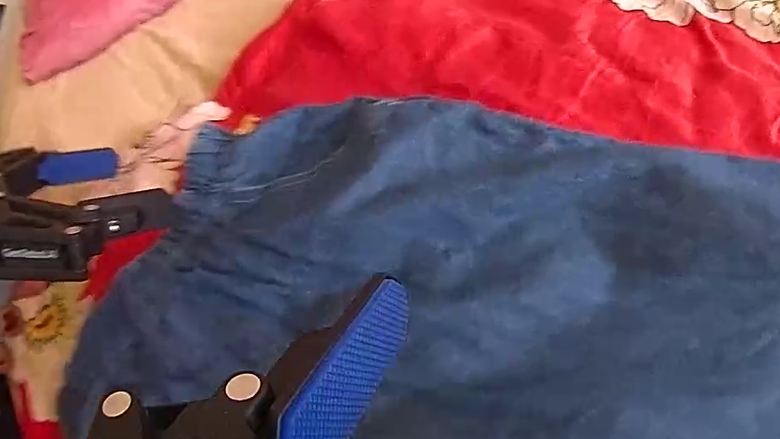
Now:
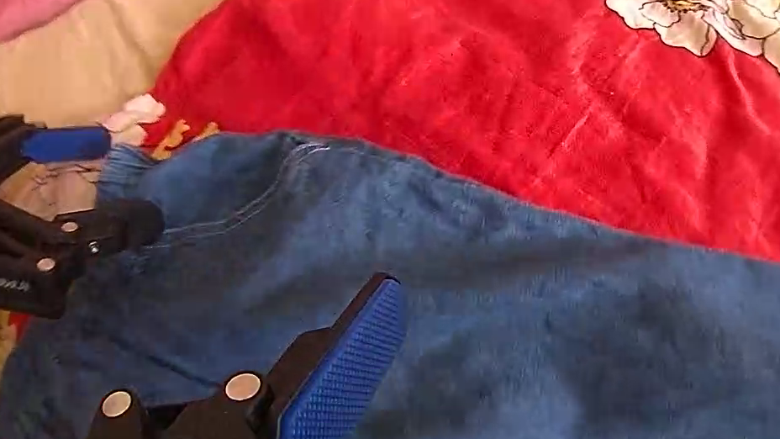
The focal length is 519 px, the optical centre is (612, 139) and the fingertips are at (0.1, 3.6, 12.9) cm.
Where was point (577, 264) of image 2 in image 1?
[601, 157]
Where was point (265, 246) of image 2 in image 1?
[352, 180]
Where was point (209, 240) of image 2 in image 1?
[296, 186]
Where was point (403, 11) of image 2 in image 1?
[440, 11]
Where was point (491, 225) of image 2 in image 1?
[534, 141]
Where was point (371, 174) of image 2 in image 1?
[439, 114]
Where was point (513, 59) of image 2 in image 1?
[535, 36]
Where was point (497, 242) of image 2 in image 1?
[539, 153]
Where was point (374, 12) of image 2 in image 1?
[419, 12]
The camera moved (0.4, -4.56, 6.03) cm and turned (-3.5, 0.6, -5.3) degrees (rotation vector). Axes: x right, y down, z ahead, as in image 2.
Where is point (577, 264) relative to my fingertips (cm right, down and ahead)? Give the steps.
In image 1: (601, 157)
Lens distortion: small
Without the rotation = (601, 157) rotated by (3.5, -0.6, 5.3) degrees = (595, 124)
Disparity in y = 124 − 264 = -140 px
Pixels from centre = 124 − 139 = -15 px
Depth = (focal length × move down − pixels from centre × move ahead) ÷ disparity = (519 × (-4.56) − (-15) × 6.03) ÷ (-140) = (-2366.64 − (-90.45)) ÷ (-140) = -2276.19 ÷ (-140) = 16.3 cm
Right of the camera = (x − centre x) × depth ÷ focal length = (577 − 612) × 16.3 ÷ 519 = -1.1 cm
Down from the camera = (y − centre y) × depth ÷ focal length = (264 − 139) × 16.3 ÷ 519 = 3.9 cm
From the fingertips = (right, down, depth) − fingertips = (-1.1, 3.9, 16.3) − (0.1, 3.6, 12.9) = (-1.2, 0.3, 3.4) cm
If I closed now, would that point be between the fingertips? no
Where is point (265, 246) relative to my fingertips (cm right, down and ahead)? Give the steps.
In image 1: (352, 180)
Lens distortion: too large to triangulate
Estimated depth ≈ 14.3 cm
Right of the camera ≈ -11.7 cm
Down from the camera ≈ 3.6 cm
From the fingertips = (right, down, depth) − fingertips = (-11.7, 3.6, 14.3) − (0.1, 3.6, 12.9) = (-11.8, 0.0, 1.4) cm
If I closed now, would that point be between the fingertips? no
